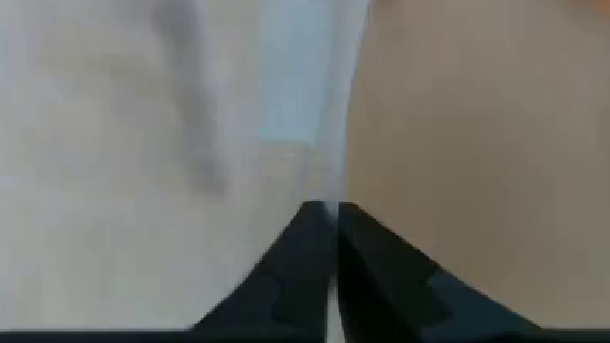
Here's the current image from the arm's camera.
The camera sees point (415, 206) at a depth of 11.6 cm.
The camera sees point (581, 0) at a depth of 10.5 cm.
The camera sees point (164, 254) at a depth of 13.2 cm.
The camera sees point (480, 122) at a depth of 11.2 cm.
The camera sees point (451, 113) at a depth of 11.3 cm.
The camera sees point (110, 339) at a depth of 3.5 cm.
